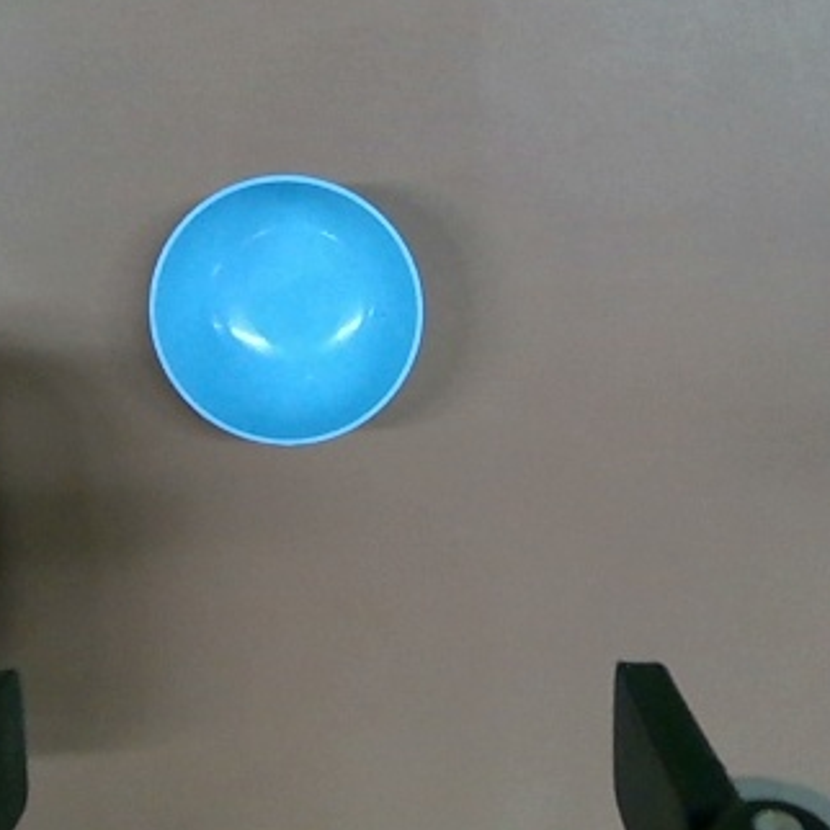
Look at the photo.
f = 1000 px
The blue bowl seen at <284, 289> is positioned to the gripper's left.
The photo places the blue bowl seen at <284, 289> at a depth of 53.4 centimetres.
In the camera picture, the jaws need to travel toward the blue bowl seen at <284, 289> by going up.
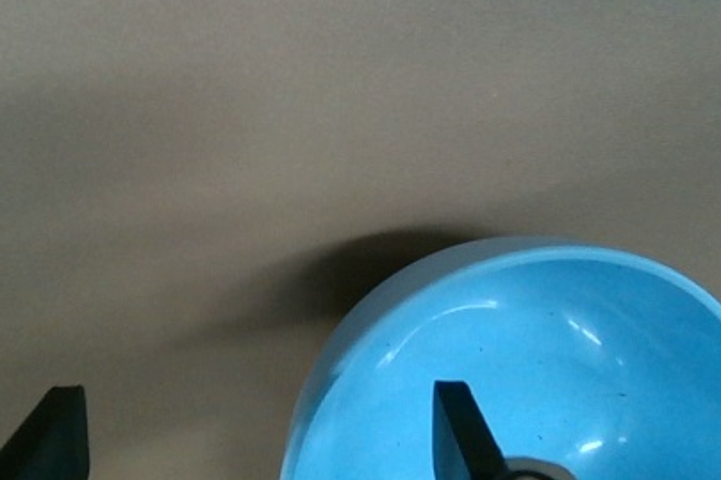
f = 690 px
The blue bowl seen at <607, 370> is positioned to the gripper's right.
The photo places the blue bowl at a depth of 21.4 centimetres.
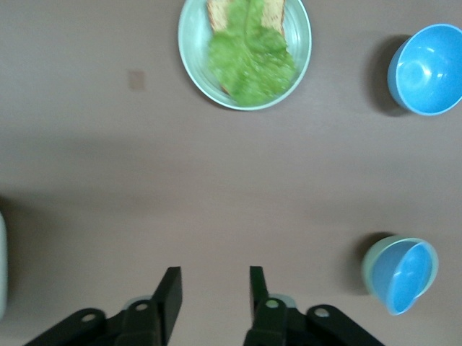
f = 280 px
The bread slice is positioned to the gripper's right.
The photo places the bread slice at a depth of 40.4 centimetres.
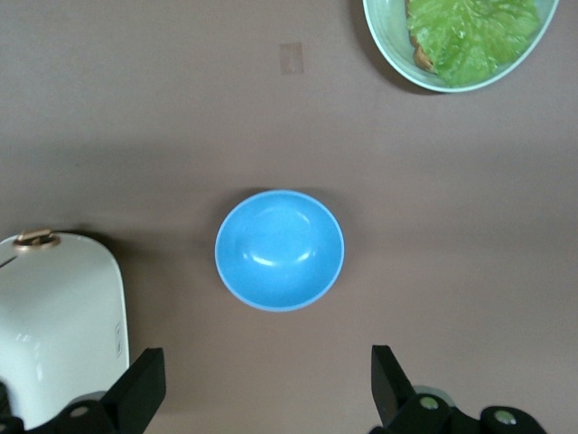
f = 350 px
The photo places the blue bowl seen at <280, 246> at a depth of 40.7 centimetres.
